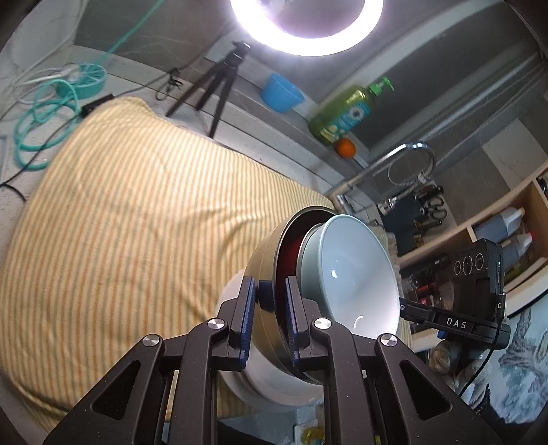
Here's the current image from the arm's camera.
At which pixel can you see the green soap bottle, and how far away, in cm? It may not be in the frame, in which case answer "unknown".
(346,114), 49.7 cm

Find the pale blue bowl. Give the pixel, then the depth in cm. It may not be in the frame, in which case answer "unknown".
(356,270), 15.7 cm

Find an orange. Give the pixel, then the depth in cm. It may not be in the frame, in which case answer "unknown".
(346,148), 61.6 cm

